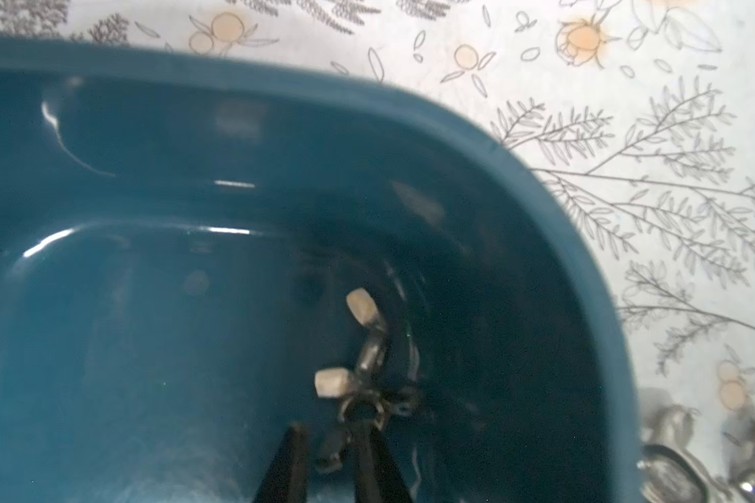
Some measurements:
<question>From the wrist camera view, how far is the small silver metal wing nut @ <368, 352> from the fingertips? I need it in inches. Round it. Just the number.</question>
<answer>1</answer>
